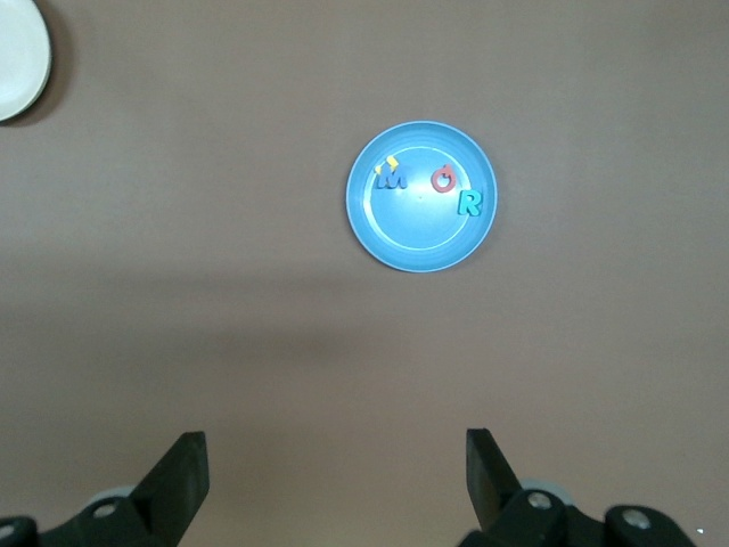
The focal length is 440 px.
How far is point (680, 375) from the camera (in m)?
0.61
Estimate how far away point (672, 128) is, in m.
0.57
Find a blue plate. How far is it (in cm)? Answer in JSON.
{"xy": [422, 185], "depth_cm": 59.5}
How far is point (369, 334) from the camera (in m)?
0.63
